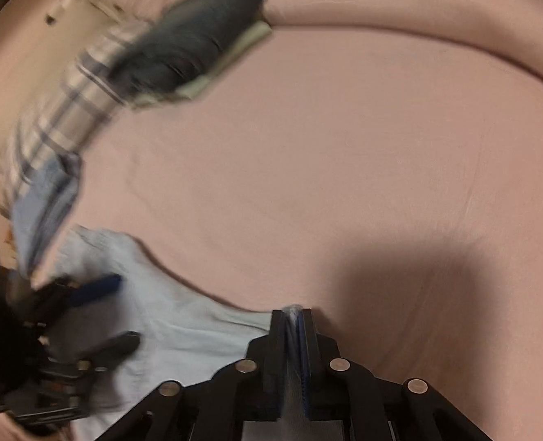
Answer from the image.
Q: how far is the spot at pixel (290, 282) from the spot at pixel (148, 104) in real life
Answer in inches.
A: 15.0 inches.
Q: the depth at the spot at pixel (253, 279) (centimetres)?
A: 14.4 centimetres.
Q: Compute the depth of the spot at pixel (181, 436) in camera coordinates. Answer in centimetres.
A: 5.1 centimetres.
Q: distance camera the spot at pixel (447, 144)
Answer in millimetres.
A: 134 millimetres.
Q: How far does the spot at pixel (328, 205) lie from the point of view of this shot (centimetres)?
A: 14.8 centimetres.
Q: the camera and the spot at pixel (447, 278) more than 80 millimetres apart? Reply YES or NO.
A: YES.
